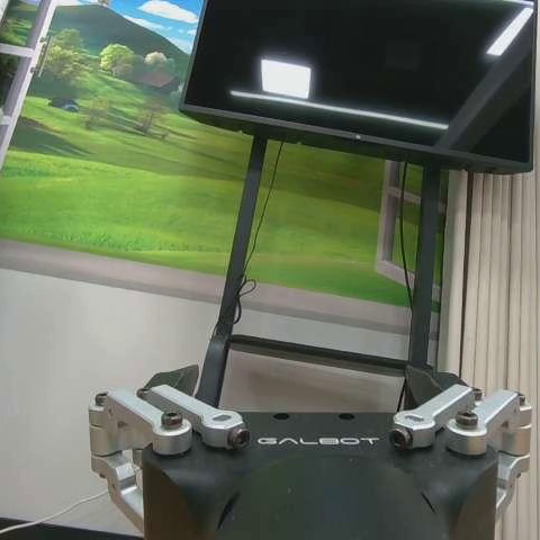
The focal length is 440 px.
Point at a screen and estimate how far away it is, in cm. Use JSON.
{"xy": [360, 66], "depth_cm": 117.0}
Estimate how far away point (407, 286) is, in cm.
119.7
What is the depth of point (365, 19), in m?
1.20
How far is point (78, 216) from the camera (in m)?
1.27
